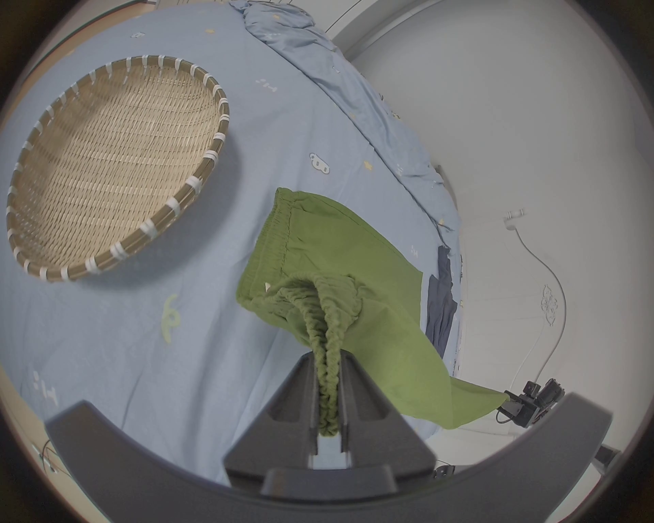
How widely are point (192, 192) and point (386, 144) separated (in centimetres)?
61.0

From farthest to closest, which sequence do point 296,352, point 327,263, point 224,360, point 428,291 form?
point 428,291, point 327,263, point 296,352, point 224,360

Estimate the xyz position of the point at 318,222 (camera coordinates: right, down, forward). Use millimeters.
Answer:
(-13, -66, 291)

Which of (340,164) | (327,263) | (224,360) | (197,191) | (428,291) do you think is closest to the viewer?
(197,191)

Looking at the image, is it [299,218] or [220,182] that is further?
[299,218]

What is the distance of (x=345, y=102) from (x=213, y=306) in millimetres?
627

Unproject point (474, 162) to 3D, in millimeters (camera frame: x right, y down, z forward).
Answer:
(1340, -897, 1170)

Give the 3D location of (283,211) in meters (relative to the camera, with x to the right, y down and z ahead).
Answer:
(-0.061, -0.071, 0.240)

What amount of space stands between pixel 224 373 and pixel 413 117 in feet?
5.875

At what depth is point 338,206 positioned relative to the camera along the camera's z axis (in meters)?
0.324

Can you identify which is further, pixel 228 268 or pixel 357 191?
pixel 357 191

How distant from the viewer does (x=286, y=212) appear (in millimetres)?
245

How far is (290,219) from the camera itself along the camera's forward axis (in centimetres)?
24.8

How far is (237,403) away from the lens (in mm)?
170

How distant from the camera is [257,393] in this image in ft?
0.622

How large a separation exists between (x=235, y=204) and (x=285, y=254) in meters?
0.096

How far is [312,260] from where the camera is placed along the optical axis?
256 millimetres

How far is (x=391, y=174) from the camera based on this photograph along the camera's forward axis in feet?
1.777

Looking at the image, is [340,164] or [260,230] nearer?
[260,230]

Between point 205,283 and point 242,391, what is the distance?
0.143 meters

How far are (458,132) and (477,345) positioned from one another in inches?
61.92

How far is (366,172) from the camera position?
43.5cm

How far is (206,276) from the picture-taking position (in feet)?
0.592
